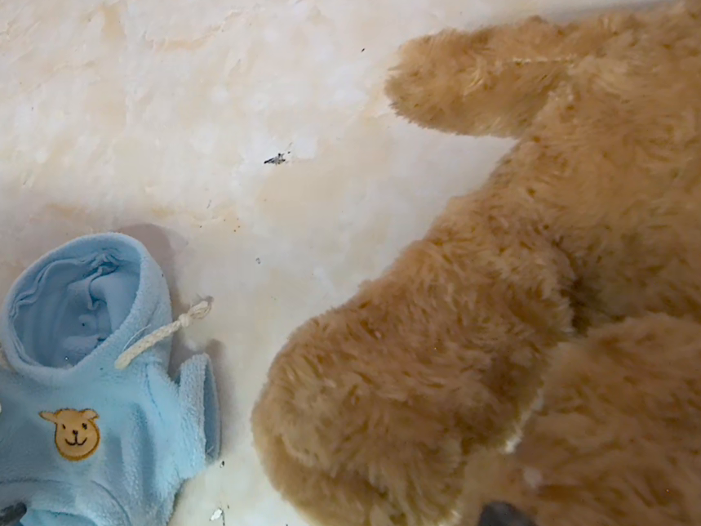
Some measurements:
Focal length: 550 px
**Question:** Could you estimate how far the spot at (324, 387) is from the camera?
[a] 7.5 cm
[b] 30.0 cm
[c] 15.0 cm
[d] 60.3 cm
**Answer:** [c]

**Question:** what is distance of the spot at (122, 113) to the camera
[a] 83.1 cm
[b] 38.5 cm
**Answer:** [b]

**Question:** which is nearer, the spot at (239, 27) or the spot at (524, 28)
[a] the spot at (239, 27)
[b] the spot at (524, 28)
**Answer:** [b]

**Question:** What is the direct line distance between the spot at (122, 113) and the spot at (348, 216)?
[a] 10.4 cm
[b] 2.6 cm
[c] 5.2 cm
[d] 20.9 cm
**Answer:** [d]

